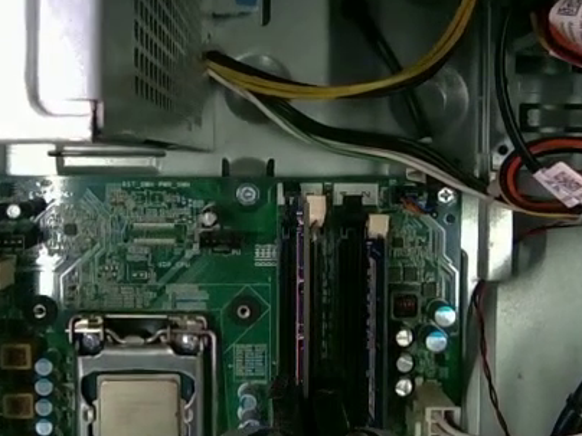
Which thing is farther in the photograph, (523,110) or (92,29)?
(523,110)

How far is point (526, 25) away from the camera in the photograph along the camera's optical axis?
196 mm

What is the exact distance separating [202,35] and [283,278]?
8.9cm

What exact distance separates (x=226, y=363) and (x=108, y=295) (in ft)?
0.17

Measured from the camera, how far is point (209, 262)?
0.690 ft

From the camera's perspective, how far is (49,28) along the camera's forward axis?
0.210 ft

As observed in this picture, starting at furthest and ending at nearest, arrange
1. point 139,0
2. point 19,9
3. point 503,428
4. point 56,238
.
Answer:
point 503,428 → point 56,238 → point 139,0 → point 19,9

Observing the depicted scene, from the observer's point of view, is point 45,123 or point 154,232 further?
point 154,232

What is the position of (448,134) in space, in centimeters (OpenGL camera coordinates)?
(6.0, 3.2, -21.9)

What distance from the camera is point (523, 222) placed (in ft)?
0.75

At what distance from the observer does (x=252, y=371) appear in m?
0.21

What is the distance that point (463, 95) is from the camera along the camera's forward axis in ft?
0.71

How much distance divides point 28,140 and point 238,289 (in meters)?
0.15

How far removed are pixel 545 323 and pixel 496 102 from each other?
91mm

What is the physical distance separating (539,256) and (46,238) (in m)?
0.19

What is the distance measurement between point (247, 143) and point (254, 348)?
7.7cm

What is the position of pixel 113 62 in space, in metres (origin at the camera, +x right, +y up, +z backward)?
(-0.023, 0.020, -0.072)

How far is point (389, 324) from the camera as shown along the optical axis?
20.7 centimetres

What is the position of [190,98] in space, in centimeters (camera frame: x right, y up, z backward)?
(-2.7, 3.2, -15.2)

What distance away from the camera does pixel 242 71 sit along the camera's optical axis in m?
0.19

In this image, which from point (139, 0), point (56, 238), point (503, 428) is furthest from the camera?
point (503, 428)

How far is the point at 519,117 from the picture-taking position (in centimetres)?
21.5

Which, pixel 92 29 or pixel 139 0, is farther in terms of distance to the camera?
pixel 139 0
